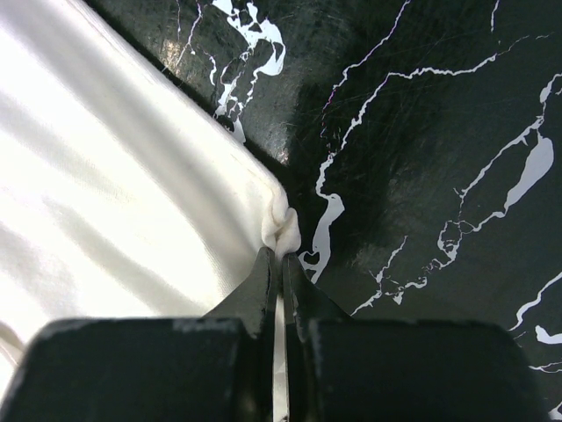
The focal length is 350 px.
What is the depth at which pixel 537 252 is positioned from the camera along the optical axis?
131 mm

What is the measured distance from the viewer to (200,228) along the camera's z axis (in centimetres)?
14.7

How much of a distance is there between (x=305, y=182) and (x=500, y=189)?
0.072 m

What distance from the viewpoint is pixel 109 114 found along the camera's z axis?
137 mm

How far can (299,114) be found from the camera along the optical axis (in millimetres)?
125

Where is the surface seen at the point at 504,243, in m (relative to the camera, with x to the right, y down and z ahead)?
(0.085, 0.011, 0.132)

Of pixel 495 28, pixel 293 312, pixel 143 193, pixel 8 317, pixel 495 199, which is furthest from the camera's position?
pixel 8 317

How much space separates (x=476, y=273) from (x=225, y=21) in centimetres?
13.6

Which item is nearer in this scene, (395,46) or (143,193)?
(395,46)

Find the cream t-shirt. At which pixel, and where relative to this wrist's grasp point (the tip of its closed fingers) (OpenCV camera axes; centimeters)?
(132, 176), offset (-6.3, -3.6, -0.4)

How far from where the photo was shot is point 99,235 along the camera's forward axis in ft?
0.541

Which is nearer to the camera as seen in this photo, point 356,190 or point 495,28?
point 495,28

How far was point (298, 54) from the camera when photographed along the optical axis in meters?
0.116

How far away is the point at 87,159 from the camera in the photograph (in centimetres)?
14.8

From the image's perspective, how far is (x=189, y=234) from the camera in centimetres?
15.0

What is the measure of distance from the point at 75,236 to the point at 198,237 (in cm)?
6.8

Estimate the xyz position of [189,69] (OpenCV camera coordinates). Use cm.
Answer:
(-3.5, -5.3, 12.5)

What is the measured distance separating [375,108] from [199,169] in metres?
0.072
